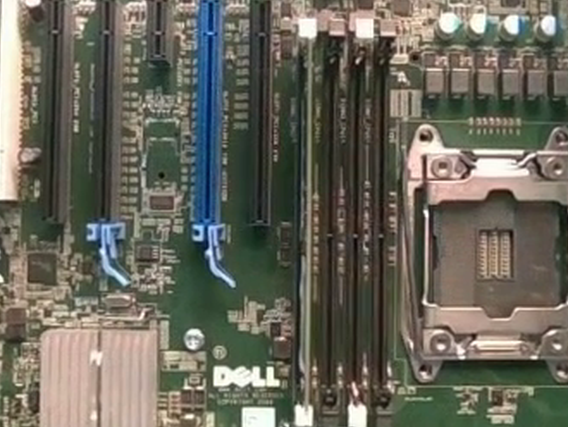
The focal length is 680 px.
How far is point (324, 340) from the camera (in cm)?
27.1
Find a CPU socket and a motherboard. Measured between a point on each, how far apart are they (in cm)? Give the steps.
CPU socket: at (491, 240), depth ≈ 27.5 cm
Motherboard: at (353, 160), depth ≈ 27.6 cm
Offset in the image plane ≈ 6.5 cm
Depth offset = 27.6 - 27.5 = 0.1 cm
Distance = √(offset in the image plane² + depth offset²) = √(6.5² + 0.1²) = 6.5 cm
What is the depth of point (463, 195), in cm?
26.9
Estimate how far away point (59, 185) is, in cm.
26.6
